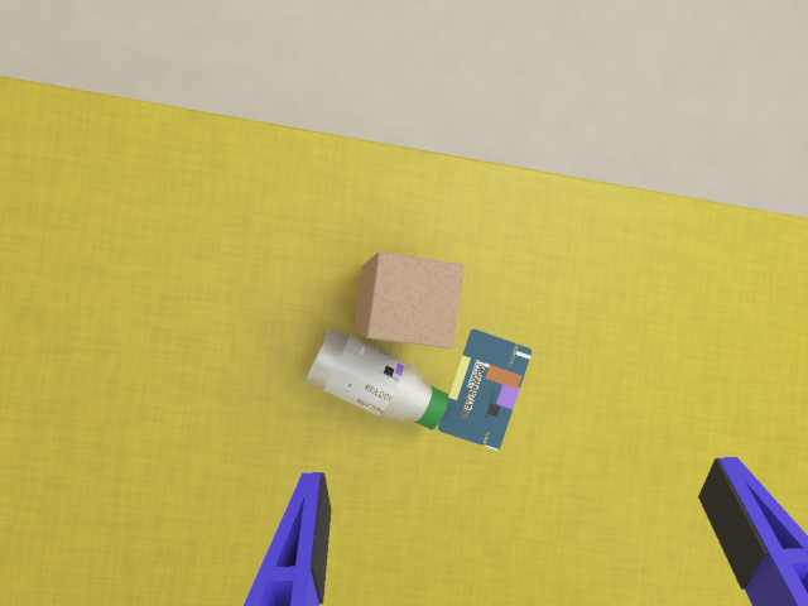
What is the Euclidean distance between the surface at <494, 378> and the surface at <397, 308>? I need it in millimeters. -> 168 mm
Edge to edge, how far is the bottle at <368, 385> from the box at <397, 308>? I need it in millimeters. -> 5 mm
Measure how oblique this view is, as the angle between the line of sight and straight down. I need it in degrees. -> 8 deg
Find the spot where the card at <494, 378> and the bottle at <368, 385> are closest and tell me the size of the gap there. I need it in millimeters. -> 11 mm
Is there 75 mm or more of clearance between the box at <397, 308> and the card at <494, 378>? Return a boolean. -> false
